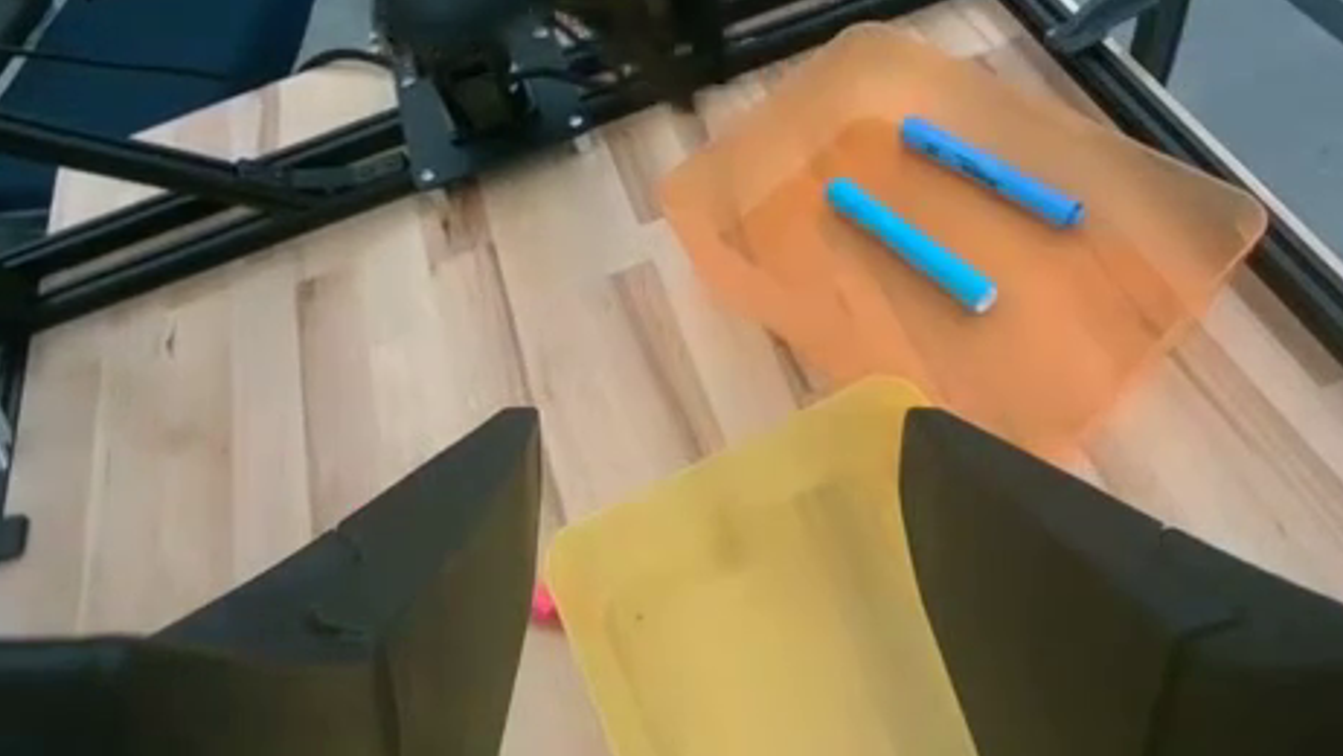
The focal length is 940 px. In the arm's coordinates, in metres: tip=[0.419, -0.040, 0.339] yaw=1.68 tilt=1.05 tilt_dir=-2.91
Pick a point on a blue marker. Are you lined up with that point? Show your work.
Blue marker: pixel (960, 280)
Spot straight below the gripper: below the image
Error right in the image: about 0.095 m
Error up in the image: about 0.266 m
Image right, in the arm's axes = (cos(yaw), sin(yaw)) = (cos(1.68), sin(1.68)) = (-0.109, 0.994)
Image up, in the arm's axes = (-sin(yaw), cos(yaw)) = (-0.994, -0.109)
Move = error right * image right + error up * image up = 0.095 * (-0.109, 0.994) + 0.266 * (-0.994, -0.109) = (-0.275, 0.065) m
Goal = tip + move = (0.419, -0.040) + (-0.275, 0.065) = (0.144, 0.025) m
Distance to move = sqrt((-0.275)^2 + 0.065^2) = 0.283 m
Lined up (within 0.02 m)? 0.283 >= 0.02, so no
